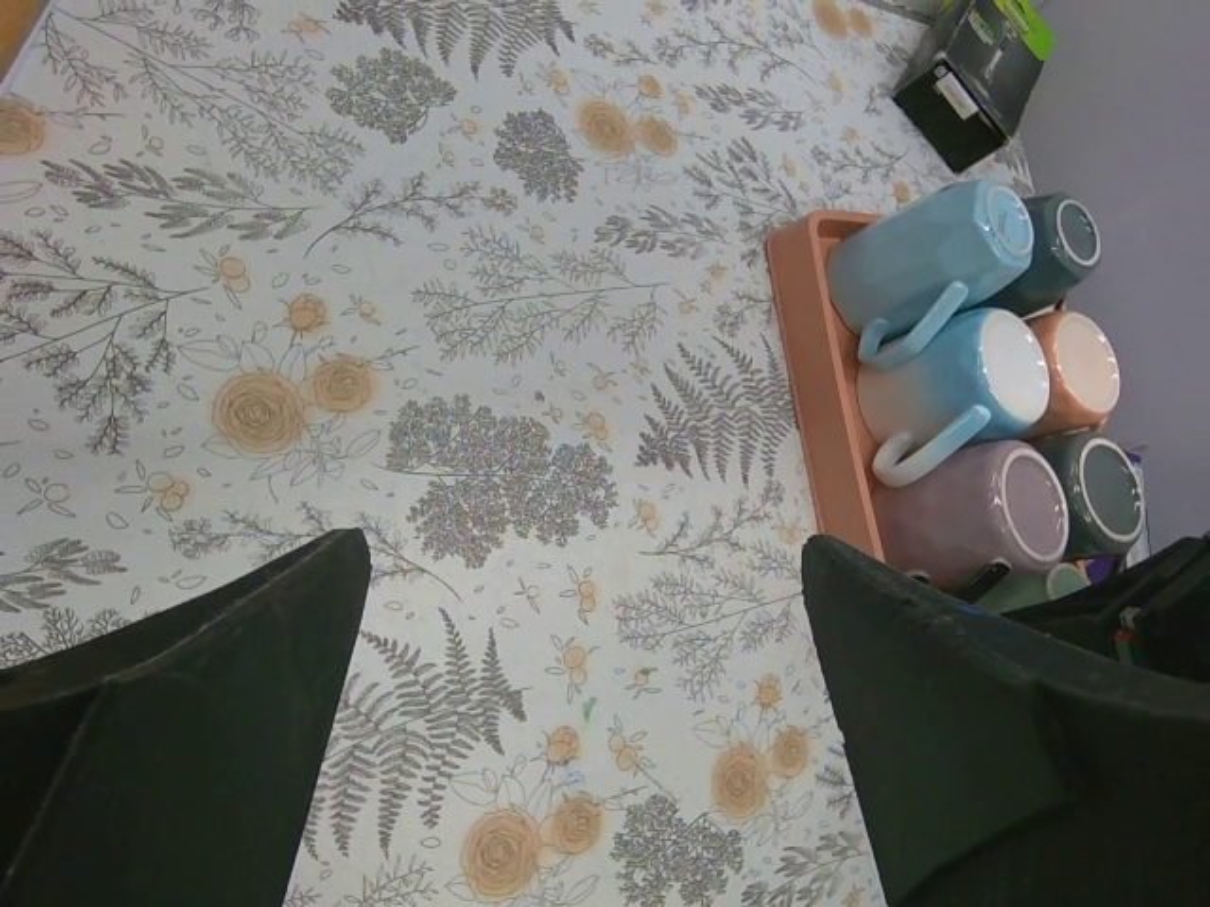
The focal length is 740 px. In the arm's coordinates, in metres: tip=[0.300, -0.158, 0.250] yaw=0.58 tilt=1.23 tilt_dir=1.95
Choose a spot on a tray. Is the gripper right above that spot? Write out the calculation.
Tray: at (821, 348)
Spot straight below the gripper: (338, 627)
Offset right in the image ≈ 0.281 m
Offset up in the image ≈ 0.189 m
Image right, in the arm's axes = (cos(yaw), sin(yaw)) = (cos(0.58), sin(0.58)) = (0.836, 0.548)
Image up, in the arm's axes = (-sin(yaw), cos(yaw)) = (-0.548, 0.836)
Move = offset right * image right + offset up * image up = 0.281 * (0.836, 0.548) + 0.189 * (-0.548, 0.836) = (0.131, 0.312) m
Target = tip + move = (0.300, -0.158) + (0.131, 0.312) = (0.431, 0.154) m
Distance to move = sqrt(0.131^2 + 0.312^2) = 0.338 m
Lined up (within 0.02 m)? 0.338 >= 0.02, so no
